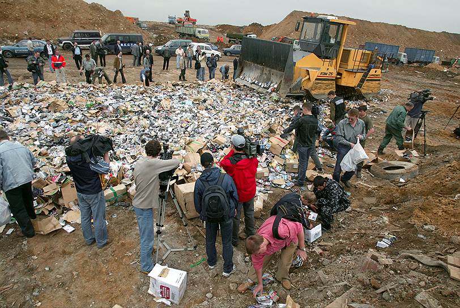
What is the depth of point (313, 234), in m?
4.01
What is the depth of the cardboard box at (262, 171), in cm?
588.7
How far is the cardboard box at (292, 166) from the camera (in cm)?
626.6
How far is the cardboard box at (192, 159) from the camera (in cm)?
579.3
